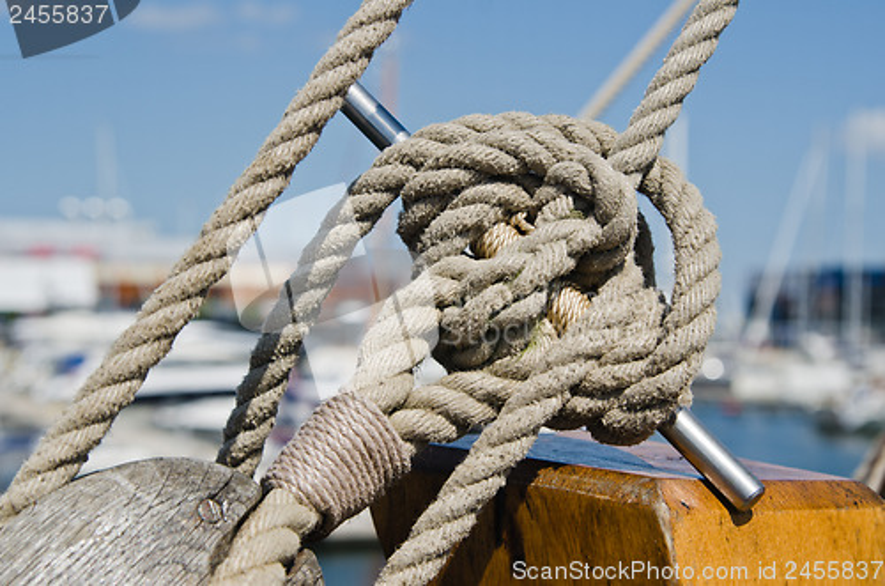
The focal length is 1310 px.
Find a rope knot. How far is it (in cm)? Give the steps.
Pixel: (551, 264)
Edge pixels: (420, 133), (685, 399)
Apparent span = √((685 - 420)² + (399 - 133)²) = 375 px
Physical span ≈ 23.4 cm
Depth = focal length · physical span / apparent span = 1310 · 23.4 / 375 = 81.7 cm
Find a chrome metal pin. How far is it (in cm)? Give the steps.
Pixel: (678, 424)
Edge pixels: (349, 91), (753, 501)
Apparent span = √((753 - 349)² + (501 - 91)²) = 576 px
Physical span ≈ 35.4 cm
Depth = focal length · physical span / apparent span = 1310 · 35.4 / 576 = 80.5 cm
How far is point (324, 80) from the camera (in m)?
0.81
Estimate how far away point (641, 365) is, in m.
0.80
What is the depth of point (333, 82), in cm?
80.5
